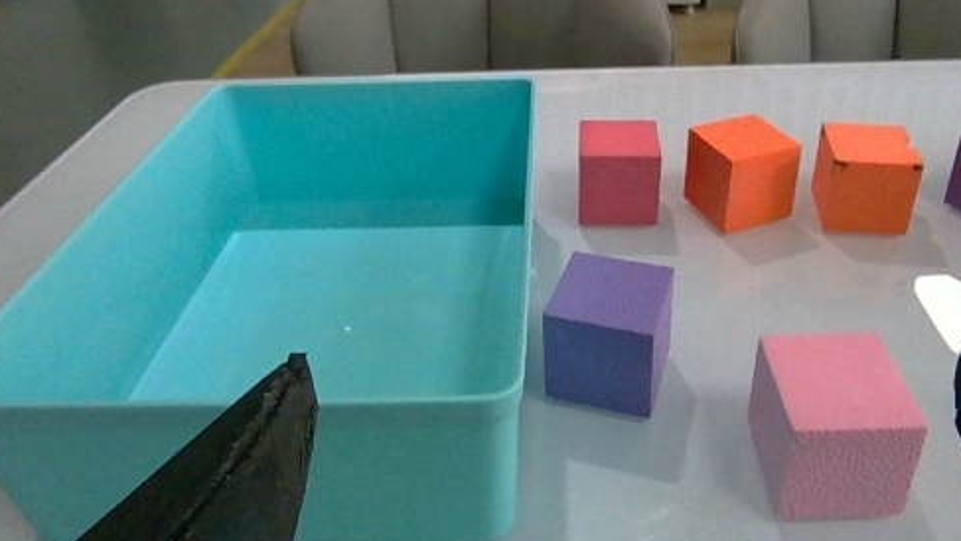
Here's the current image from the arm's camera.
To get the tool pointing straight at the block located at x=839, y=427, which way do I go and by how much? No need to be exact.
Right 12 cm, then down 19 cm

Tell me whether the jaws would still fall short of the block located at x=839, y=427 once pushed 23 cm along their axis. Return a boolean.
False

